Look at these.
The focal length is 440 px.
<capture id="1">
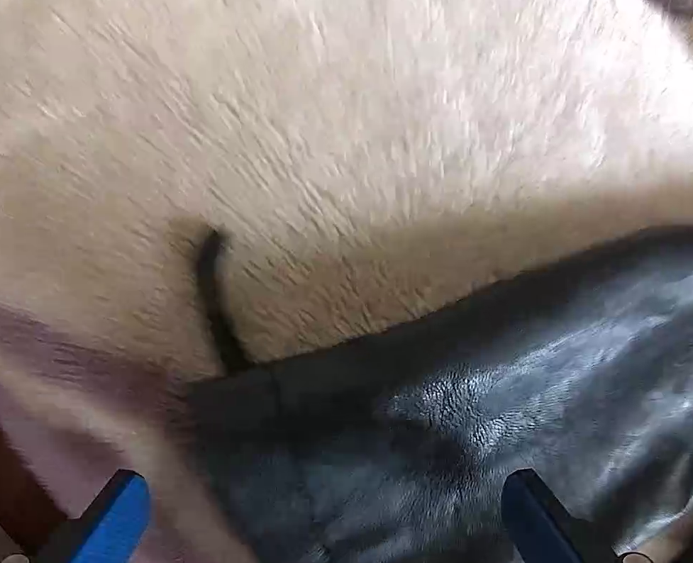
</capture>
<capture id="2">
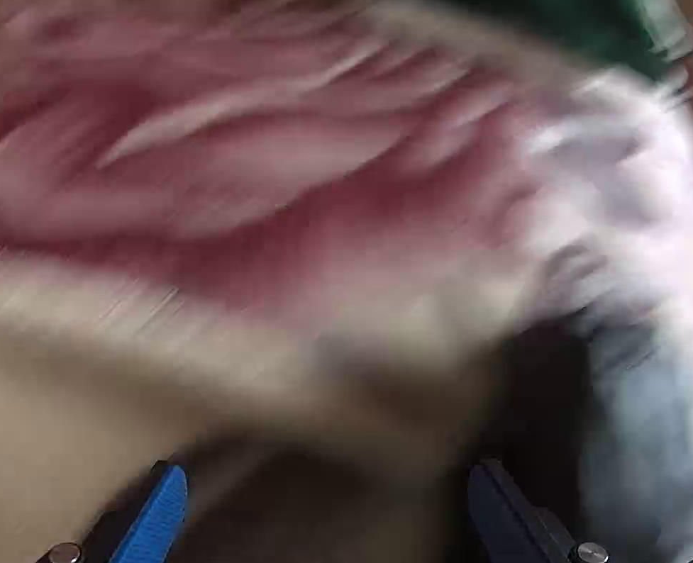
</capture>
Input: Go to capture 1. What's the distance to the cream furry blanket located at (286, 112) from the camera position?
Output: 14.8 centimetres
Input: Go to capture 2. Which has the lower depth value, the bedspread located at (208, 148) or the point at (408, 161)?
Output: The bedspread located at (208, 148)
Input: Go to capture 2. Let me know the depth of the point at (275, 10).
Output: 27.9 centimetres
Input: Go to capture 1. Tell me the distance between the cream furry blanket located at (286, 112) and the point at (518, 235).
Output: 9.9 centimetres
